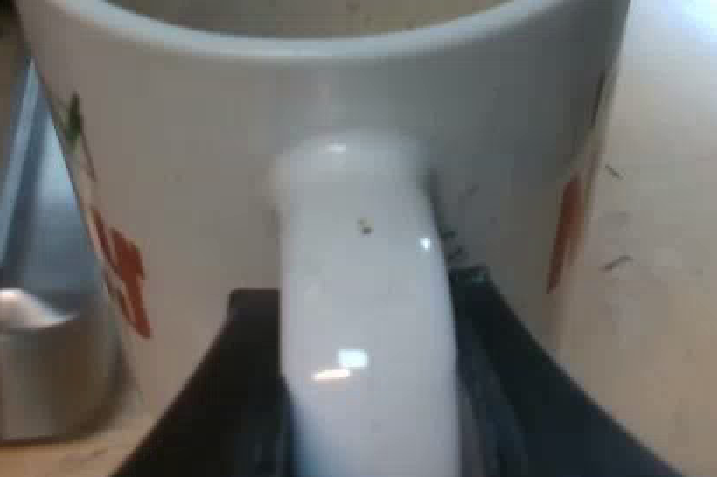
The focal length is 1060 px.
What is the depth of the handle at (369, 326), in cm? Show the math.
Physical size ~ 1.5 cm
Endpoints: (280, 332), (453, 322)
Apparent size = sqrt((453 - 280)**2 + (332 - 322)**2) = 173 px
Depth = focal length * physical size / apparent size = 1060 * 1.5 / 173 = 9.2 cm
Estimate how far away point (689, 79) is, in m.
0.396
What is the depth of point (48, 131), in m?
0.287
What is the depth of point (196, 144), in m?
0.119
